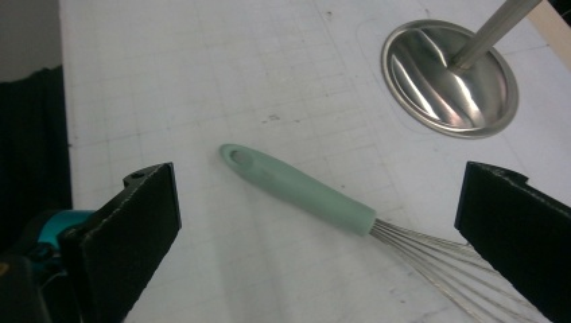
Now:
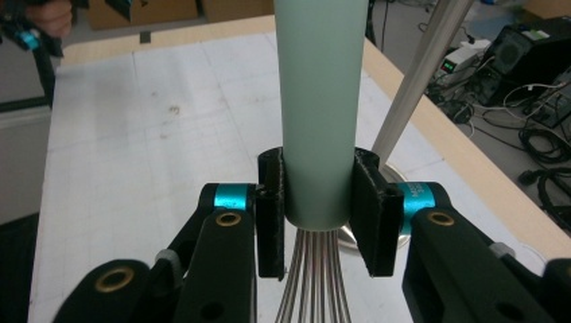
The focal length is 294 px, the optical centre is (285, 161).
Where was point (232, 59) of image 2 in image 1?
out of view
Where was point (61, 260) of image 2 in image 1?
[99, 103]
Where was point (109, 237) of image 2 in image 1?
[155, 84]
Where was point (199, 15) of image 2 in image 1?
out of view
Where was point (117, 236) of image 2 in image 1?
[165, 83]
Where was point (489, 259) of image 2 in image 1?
on the gripper
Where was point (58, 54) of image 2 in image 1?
out of view
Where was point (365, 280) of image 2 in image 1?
[458, 162]
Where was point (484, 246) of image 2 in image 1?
on the gripper
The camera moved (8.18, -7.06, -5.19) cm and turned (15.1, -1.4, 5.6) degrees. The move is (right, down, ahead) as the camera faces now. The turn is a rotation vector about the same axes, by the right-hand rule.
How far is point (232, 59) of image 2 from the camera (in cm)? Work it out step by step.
Same point in image 1: out of view, so can't triangulate
Depth by eye ≈ 53.4 cm
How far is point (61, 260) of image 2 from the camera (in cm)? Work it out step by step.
Same point in image 1: (99, 103)
Lens distortion: small
Corrected for the turn = (99, 103) rotated by (-15.1, 1.4, -5.6) degrees = (110, 199)
Shift in y = 199 - 260 = -61 px
Pixels from centre = 199 - 161 = 38 px
Depth = (focal length · move down - pixels from centre · move ahead) / shift = (294 · (-7.06) - 38 · (-5.19)) / (-61) = (-2075.64 - (-197.22)) / (-61) = -1878.42 / (-61) = 30.8 cm
